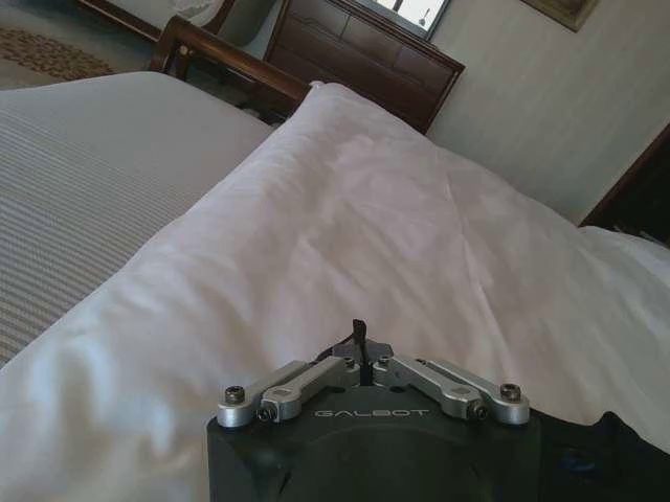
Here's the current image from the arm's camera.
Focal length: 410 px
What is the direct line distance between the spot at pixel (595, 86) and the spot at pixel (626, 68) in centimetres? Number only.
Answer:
20.5
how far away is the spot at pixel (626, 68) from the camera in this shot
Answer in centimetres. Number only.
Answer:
280.6
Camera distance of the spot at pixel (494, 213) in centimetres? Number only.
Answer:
80.7
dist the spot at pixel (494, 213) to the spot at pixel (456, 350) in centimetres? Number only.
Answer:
52.1
